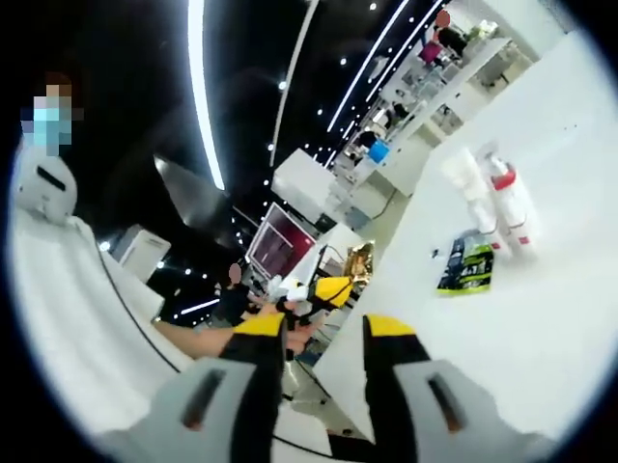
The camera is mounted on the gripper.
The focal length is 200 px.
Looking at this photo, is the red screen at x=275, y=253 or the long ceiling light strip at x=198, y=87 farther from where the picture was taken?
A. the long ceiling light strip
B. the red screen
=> A
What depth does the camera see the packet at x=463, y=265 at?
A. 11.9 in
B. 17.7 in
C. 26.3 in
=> A
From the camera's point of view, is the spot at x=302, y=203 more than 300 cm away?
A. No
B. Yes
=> B
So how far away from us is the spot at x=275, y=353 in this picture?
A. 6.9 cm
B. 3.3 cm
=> A
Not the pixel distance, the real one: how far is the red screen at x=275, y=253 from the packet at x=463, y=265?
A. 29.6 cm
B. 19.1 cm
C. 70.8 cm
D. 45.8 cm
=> C
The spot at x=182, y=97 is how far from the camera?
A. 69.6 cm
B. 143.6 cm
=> B
